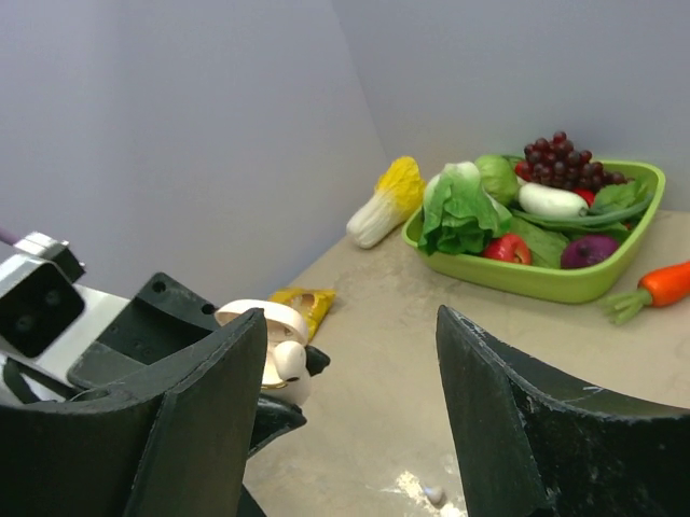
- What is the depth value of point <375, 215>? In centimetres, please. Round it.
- Point <375, 215> sits about 86cm away.
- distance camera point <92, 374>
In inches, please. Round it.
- 8in from the camera.
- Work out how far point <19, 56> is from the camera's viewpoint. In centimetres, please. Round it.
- 59cm or so.
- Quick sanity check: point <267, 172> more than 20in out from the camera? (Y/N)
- Y.
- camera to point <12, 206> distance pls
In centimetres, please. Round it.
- I'd say 61cm.
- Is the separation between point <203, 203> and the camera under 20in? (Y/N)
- N.
